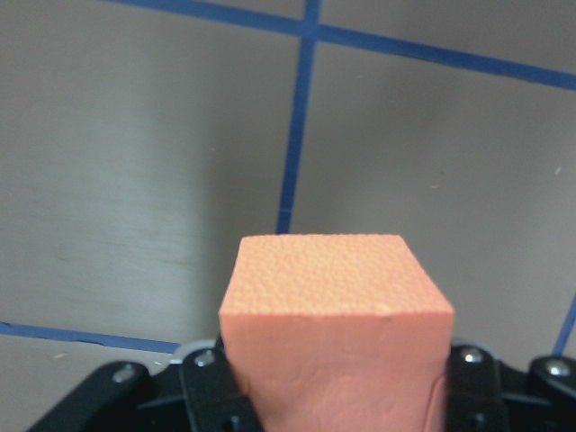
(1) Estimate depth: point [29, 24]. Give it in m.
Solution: 0.249 metres.
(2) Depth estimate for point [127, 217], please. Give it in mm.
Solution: 288 millimetres.
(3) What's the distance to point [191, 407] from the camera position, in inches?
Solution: 3.6 inches.
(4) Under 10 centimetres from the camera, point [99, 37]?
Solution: Nope.
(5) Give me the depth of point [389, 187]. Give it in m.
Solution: 0.293 metres.
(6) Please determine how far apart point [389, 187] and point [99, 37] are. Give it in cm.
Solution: 20.7 centimetres.
